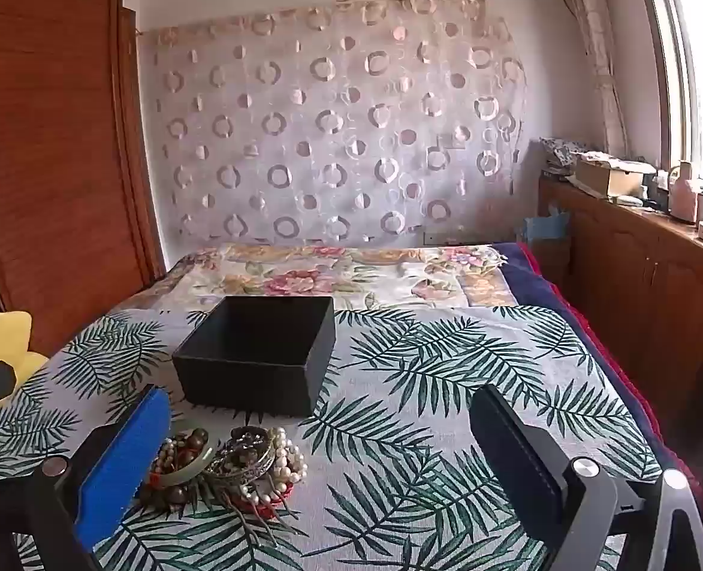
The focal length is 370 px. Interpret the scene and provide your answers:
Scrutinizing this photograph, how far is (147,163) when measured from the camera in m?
2.072

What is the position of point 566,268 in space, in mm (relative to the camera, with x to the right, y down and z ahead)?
(1126, -90, 1696)

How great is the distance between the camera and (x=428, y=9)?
1.656m

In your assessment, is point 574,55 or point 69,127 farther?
point 574,55

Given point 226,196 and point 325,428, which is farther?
point 226,196

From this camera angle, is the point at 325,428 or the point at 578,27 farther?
the point at 578,27

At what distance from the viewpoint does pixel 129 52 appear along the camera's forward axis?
1583mm

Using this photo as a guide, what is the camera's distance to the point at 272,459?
0.238 m

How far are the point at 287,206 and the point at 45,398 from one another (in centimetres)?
197.8

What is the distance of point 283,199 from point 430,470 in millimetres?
2086

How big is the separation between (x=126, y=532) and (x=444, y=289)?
3.678 feet

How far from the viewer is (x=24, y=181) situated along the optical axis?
2.274 ft

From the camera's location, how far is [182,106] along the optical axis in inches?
76.06

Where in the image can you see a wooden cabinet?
(669, 266)

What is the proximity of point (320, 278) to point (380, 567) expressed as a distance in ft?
3.819

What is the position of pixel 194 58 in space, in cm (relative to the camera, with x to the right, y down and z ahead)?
(-93.6, -141.1, 180.9)

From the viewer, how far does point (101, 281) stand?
3.544 feet

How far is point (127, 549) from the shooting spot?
0.553 ft
